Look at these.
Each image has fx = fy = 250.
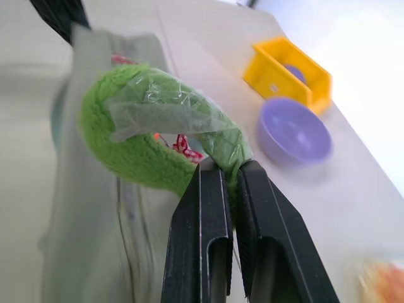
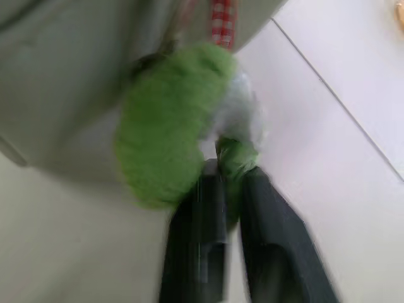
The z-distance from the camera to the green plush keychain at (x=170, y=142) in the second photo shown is sixty-seven millimetres.
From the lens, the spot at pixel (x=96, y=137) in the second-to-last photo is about ninety-three millimetres away.
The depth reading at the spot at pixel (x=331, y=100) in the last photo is one hundred eighty-nine millimetres.
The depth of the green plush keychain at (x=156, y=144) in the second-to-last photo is ninety-four millimetres.
